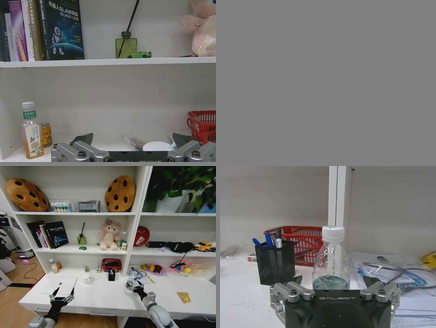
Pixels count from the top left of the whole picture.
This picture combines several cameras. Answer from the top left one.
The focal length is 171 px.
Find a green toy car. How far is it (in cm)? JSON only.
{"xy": [140, 54], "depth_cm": 52.2}
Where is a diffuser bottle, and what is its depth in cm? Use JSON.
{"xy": [126, 44], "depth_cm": 70.0}
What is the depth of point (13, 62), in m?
0.540
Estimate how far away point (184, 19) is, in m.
0.623
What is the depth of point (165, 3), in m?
0.700
